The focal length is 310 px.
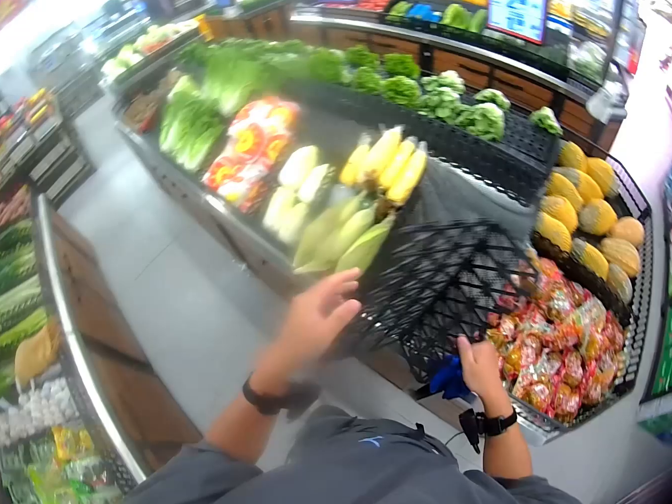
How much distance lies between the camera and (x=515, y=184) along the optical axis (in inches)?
33.33

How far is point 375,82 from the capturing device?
1.17m

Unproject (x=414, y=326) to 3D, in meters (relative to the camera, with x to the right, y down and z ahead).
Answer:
(0.165, 0.156, 0.616)

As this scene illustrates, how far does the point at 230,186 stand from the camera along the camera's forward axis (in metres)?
1.07

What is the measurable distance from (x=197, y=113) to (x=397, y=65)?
997 millimetres

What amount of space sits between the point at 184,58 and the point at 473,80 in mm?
2376

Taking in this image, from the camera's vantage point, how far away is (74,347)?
0.97 metres

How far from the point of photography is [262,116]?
3.681ft

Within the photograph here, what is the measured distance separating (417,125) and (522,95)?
1.67m

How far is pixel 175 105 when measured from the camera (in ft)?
4.21

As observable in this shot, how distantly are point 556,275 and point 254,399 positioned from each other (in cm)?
96.0

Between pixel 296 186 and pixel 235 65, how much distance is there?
0.70 meters

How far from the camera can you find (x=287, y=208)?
39.87 inches

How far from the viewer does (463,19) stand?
180.7 centimetres

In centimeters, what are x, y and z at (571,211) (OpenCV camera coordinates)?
(92.5, -12.2, 92.8)

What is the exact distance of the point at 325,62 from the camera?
4.055ft

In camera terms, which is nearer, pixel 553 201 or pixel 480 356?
pixel 480 356

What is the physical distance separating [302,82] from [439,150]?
71.1cm

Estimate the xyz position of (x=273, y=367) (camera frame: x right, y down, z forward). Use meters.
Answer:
(-0.075, 0.147, 0.362)
